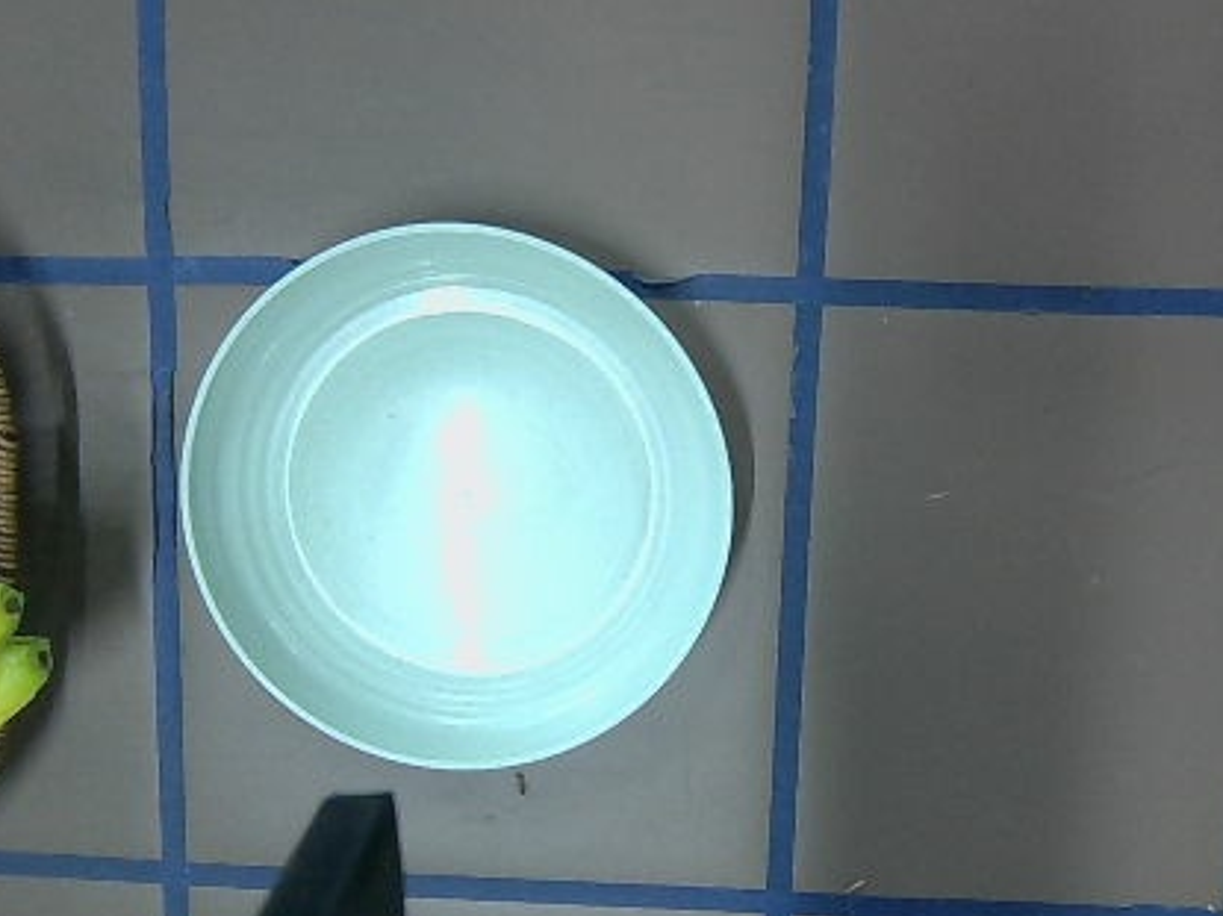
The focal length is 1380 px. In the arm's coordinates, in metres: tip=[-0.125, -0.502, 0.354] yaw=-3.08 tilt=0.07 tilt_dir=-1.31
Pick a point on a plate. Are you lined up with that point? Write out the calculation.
Plate: pixel (458, 496)
Going straight down, the gripper lands at: (781, 458)
Offset right in the image ≈ -0.120 m
Offset up in the image ≈ -0.012 m
Image right, in the arm's axes = (cos(yaw), sin(yaw)) = (cos(-3.08), sin(-3.08)) = (-0.998, -0.062)
Image up, in the arm's axes = (-sin(yaw), cos(yaw)) = (0.062, -0.998)
Move = offset right · image right + offset up · image up = -0.120 · (-0.998, -0.062) + (-0.012) · (0.062, -0.998) = (0.119, 0.019) m
New position = tip + move = (-0.125, -0.502) + (0.119, 0.019) = (-0.006, -0.483) m
Distance to move = √(0.119² + 0.019²) = 0.121 m
Lined up (within 0.02 m)? 0.121 ≥ 0.02, so no
